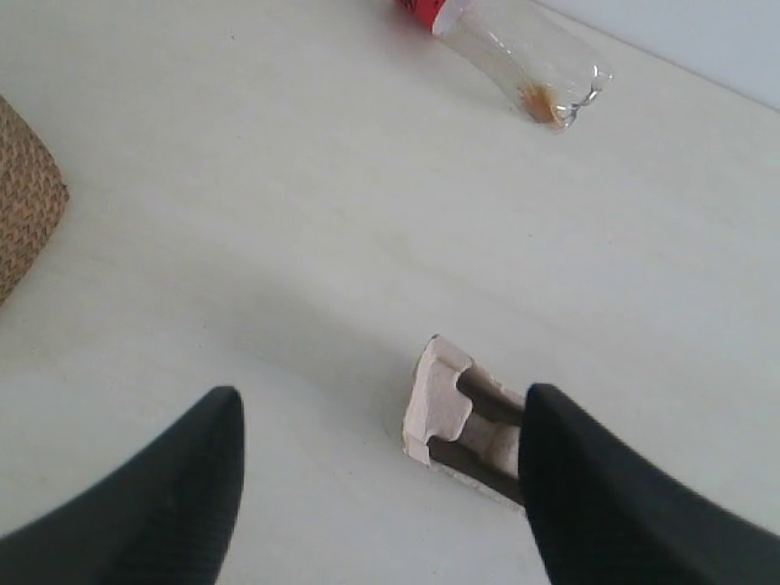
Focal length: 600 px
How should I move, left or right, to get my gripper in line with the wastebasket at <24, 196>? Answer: left
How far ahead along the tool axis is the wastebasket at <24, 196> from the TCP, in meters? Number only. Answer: 0.226
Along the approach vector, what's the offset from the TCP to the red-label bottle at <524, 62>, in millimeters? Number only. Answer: 386
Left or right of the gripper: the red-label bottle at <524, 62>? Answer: right
